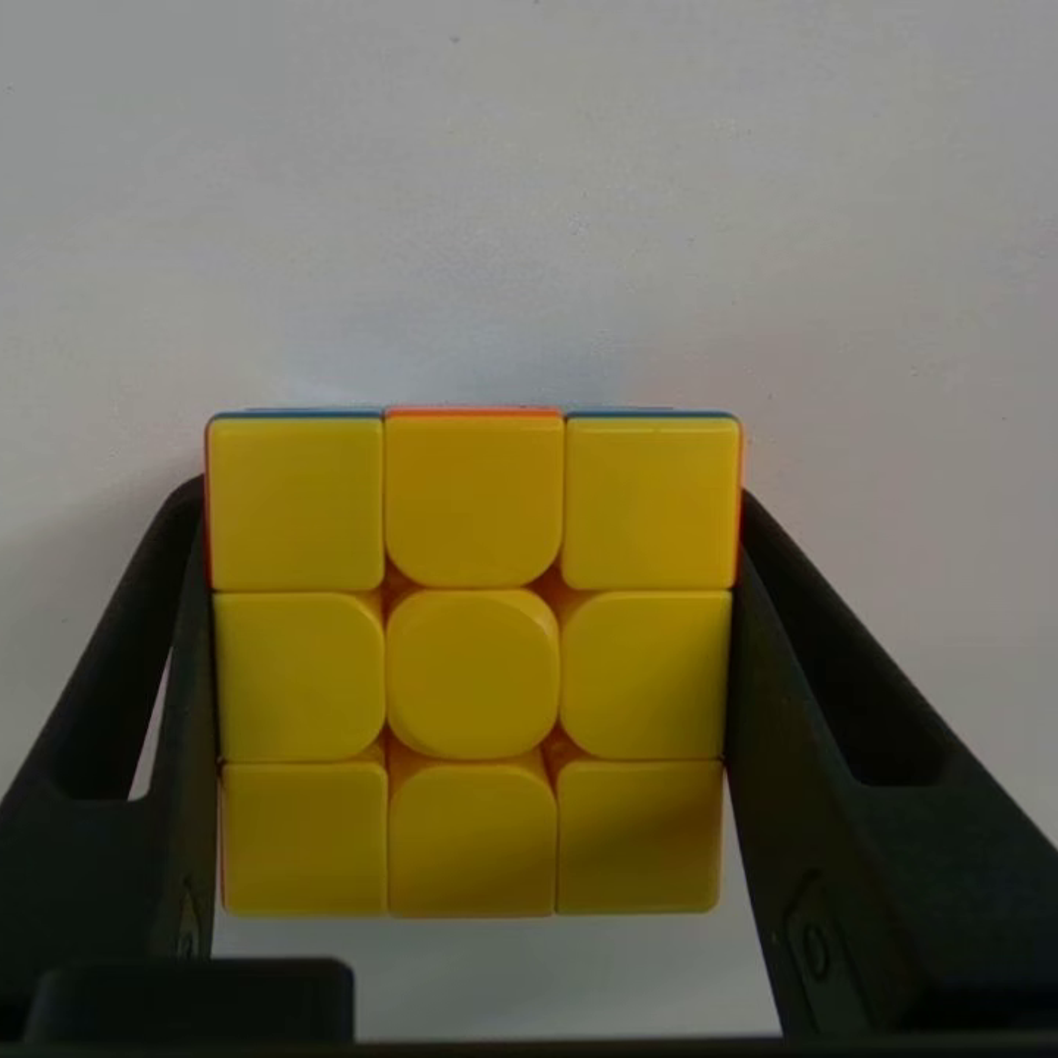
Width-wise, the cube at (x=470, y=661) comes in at 20 mm.
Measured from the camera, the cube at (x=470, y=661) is 111 mm away.
